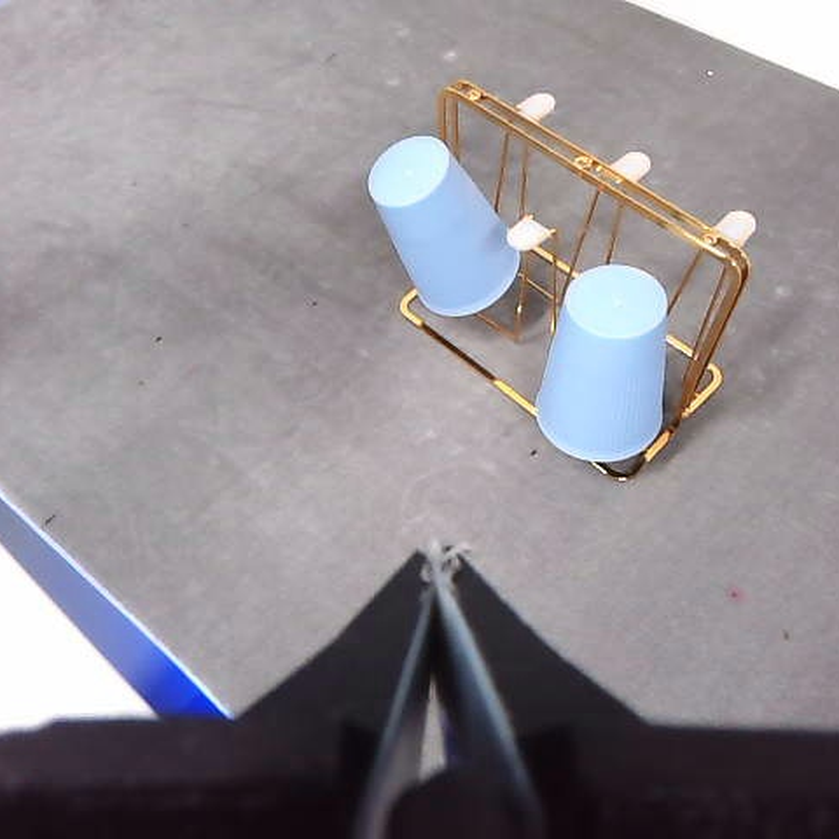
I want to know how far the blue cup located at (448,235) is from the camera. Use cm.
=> 46.1 centimetres.
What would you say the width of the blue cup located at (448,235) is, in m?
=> 0.063 metres.
